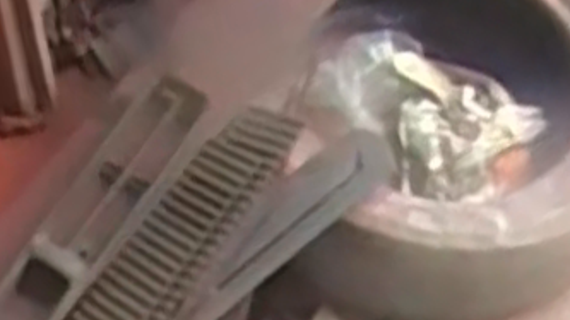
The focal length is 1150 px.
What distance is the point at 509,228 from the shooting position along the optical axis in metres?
1.211

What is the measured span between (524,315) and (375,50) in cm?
35.5

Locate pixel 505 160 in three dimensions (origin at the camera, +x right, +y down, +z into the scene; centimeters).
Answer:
(26.7, 0.0, 145.3)

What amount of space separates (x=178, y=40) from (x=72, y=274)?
274mm

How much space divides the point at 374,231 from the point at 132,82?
0.296 meters

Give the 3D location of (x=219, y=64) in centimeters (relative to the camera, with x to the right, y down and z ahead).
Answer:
(-7.0, -10.3, 122.7)

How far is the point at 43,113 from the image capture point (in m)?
1.413

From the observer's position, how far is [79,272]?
1167 mm

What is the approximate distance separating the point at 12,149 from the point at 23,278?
317 millimetres

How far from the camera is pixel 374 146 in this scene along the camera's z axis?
3.992 ft

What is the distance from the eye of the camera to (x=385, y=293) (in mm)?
1274

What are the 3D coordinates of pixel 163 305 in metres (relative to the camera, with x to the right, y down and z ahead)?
(-0.123, 0.148, 1.157)

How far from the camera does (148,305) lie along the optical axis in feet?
3.801

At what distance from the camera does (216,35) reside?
1.227 m

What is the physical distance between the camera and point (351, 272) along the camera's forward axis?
1248 mm

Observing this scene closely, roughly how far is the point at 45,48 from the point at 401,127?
1.480 ft

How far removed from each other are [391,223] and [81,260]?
32.3cm

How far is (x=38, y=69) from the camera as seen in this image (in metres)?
1.372
